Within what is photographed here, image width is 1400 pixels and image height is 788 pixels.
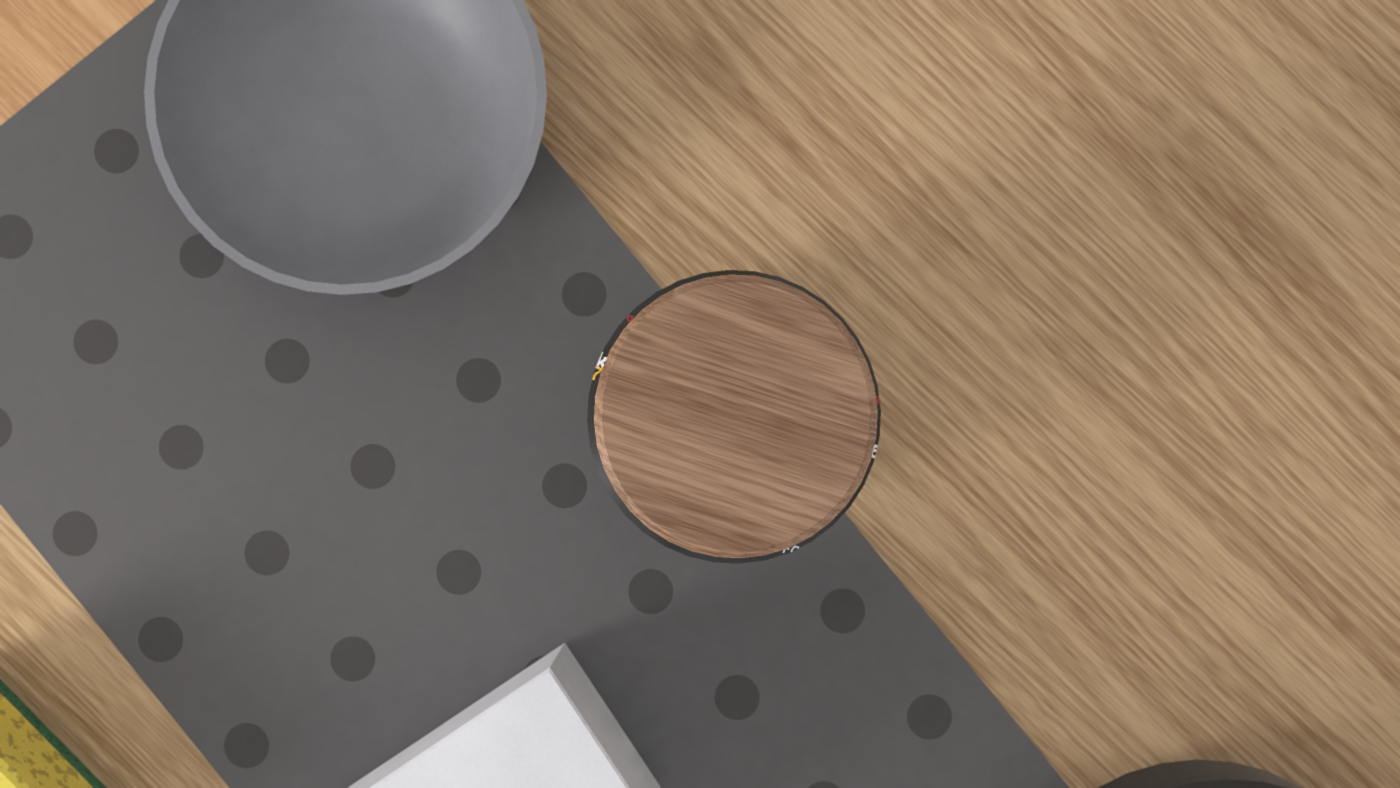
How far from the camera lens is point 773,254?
1.619ft

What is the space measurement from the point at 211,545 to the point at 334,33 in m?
0.168

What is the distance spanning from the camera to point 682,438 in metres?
0.362

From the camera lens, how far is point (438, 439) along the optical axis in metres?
0.491

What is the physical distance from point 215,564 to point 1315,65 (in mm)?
387

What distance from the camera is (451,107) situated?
489 millimetres

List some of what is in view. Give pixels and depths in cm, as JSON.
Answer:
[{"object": "jar", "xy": [734, 416], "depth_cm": 36.2}]

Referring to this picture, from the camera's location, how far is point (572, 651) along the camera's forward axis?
1.608 feet

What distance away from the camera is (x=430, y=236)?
1.569ft

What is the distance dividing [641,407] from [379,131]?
0.177m

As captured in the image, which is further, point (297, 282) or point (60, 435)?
point (60, 435)

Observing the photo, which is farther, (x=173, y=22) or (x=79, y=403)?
(x=79, y=403)

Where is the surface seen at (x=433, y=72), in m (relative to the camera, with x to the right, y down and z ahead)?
(-0.085, -0.102, 0.490)

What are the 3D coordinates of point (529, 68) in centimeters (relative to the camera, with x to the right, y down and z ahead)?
(-5.2, -9.9, 46.6)

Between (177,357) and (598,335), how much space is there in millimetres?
135

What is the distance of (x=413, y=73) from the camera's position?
19.28 inches

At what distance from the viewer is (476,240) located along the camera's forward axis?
0.459 metres
